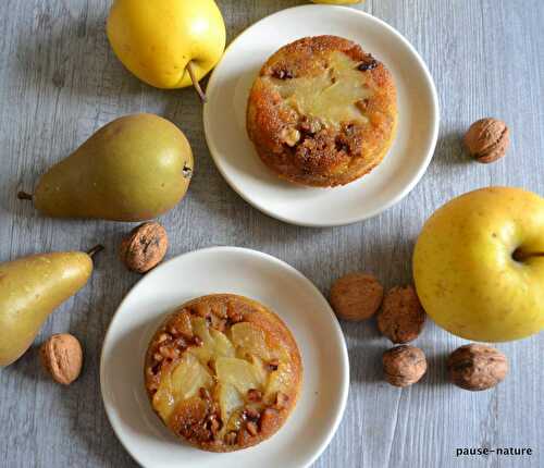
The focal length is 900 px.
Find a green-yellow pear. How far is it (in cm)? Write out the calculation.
Position in the image: (119, 172)
Edge pixels: (19, 196), (190, 150)
Size in the image = √((190 - 19)² + (196 - 150)²) = 177 px
True size ≈ 11.2 cm
Distance from the camera = focal length · true size / size in the image = 900 · 11.2 / 177 = 56.9 cm
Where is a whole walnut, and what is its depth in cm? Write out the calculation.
Position in the image: (477, 367)
Edge pixels: (447, 367), (507, 367)
Size in the image = 507 - 447 = 60 px
True size ≈ 3.9 cm
Distance from the camera = focal length · true size / size in the image = 900 · 3.9 / 60 = 58.5 cm
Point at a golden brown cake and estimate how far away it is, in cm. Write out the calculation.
Position in the image: (223, 372)
Edge pixels: (167, 319), (280, 427)
Size in the image = √((280 - 167)² + (427 - 319)²) = 156 px
True size ≈ 9.7 cm
Distance from the camera = focal length · true size / size in the image = 900 · 9.7 / 156 = 56.0 cm
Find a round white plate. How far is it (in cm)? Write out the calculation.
Position in the image: (321, 199)
Edge pixels: (204, 108), (436, 132)
Size in the image = √((436 - 204)² + (132 - 108)²) = 233 px
True size ≈ 15.8 cm
Distance from the camera = focal length · true size / size in the image = 900 · 15.8 / 233 = 61.0 cm
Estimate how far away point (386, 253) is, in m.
0.61
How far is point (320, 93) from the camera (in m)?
0.58
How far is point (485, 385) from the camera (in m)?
0.59
